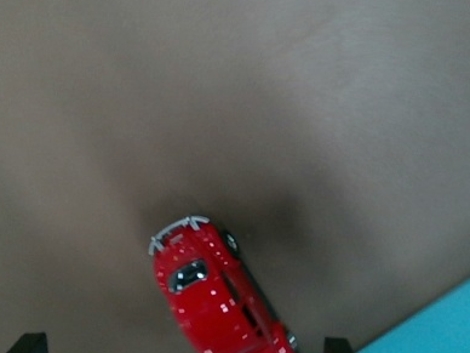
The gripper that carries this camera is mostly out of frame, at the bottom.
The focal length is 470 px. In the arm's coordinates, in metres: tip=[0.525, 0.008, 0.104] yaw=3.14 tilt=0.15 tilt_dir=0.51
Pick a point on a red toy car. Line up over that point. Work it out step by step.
Red toy car: pixel (219, 306)
Going straight down, the gripper lands at: (216, 269)
Error right in the image: about 0.002 m
Error up in the image: about -0.016 m
Image right, in the arm's axes = (cos(yaw), sin(yaw)) = (cos(3.14), sin(3.14)) = (-1.000, 0.002)
Image up, in the arm's axes = (-sin(yaw), cos(yaw)) = (-0.002, -1.000)
Move = error right * image right + error up * image up = 0.002 * (-1.000, 0.002) + (-0.016) * (-0.002, -1.000) = (-0.002, 0.016) m
Goal = tip + move = (0.525, 0.008) + (-0.002, 0.016) = (0.523, 0.024) m
Distance to move = sqrt((-0.002)^2 + 0.016^2) = 0.016 m
Lined up already (within 0.02 m)? 0.016 < 0.02, so yes
